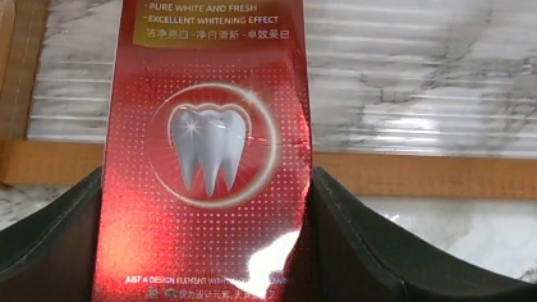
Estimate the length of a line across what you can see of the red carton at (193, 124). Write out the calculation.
Physical size ~ 5.3 cm
Endpoints: (109, 124), (308, 124)
Size in pixels = 308 - 109 = 199 px
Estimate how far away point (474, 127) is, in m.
0.272
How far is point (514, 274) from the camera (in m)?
0.246
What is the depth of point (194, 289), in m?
0.117
